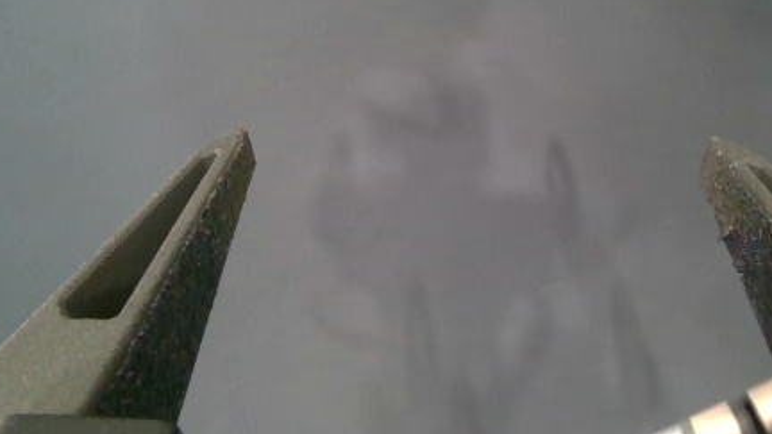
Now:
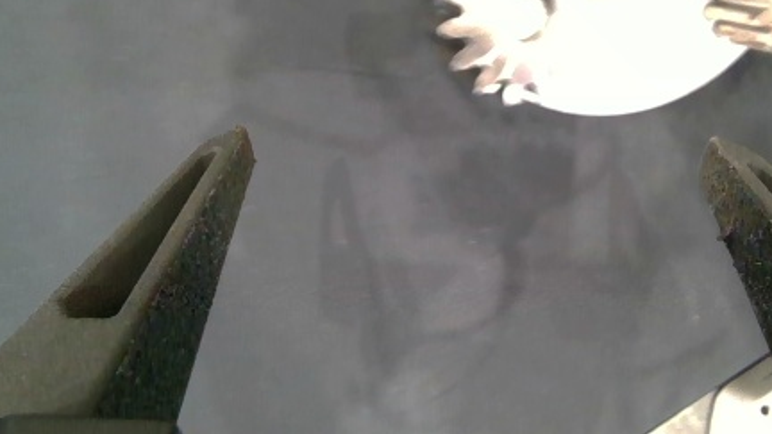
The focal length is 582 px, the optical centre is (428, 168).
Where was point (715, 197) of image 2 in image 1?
on the gripper
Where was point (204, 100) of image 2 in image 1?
out of view
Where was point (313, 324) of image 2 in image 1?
[644, 143]
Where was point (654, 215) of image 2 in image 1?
out of view
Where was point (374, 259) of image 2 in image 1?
[701, 103]
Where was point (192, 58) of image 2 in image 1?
out of view
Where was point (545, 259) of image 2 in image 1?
out of view
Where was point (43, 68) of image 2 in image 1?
out of view
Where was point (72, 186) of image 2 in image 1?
out of view
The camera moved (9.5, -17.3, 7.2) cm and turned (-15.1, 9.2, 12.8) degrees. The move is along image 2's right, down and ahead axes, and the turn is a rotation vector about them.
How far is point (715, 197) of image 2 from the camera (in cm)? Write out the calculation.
In image 1: it moves with the camera, so can't triangulate
Depth ~ 12.0 cm
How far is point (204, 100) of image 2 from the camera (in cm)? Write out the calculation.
In image 1: out of view, so can't triangulate
Depth ~ 19.0 cm
